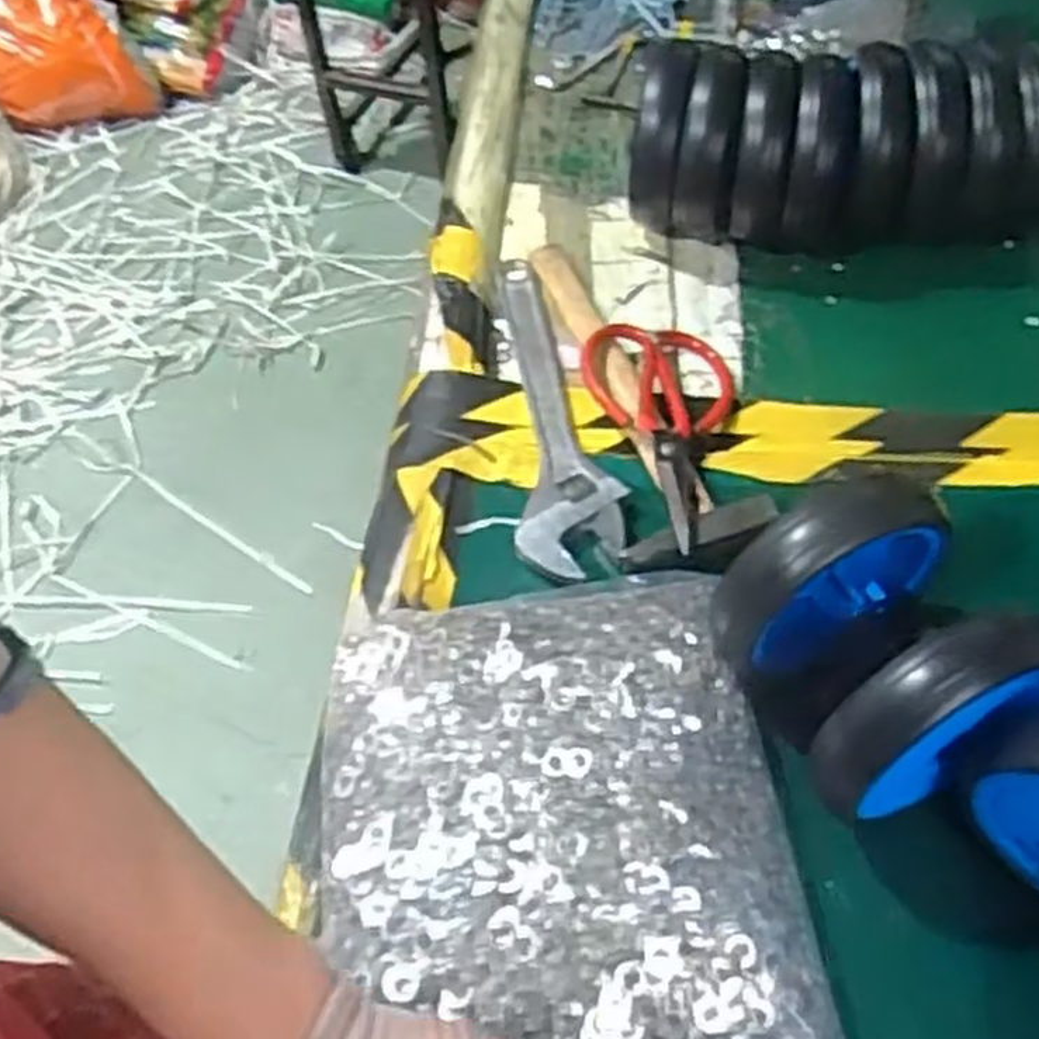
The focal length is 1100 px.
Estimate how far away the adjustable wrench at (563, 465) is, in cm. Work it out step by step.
Opposite edges: (529, 267), (550, 579)
Actual span across the line of sight ≈ 21.1 cm
Span in pixels = √((550 − 529)² + (579 − 267)²) = 313 px
Depth = focal length × actual span / span in pixels = 1100 × 21.1 / 313 = 74.2 cm
